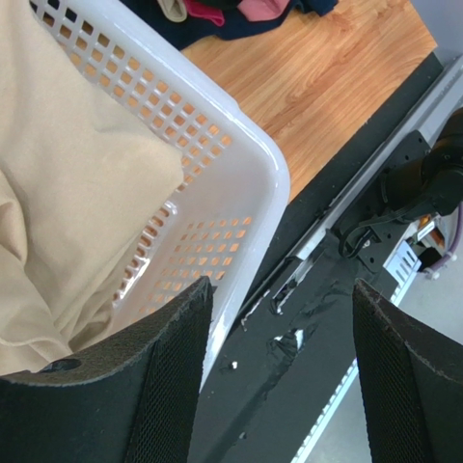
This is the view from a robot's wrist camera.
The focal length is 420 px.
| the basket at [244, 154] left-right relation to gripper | Left. |
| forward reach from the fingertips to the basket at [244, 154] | 0.141 metres. |
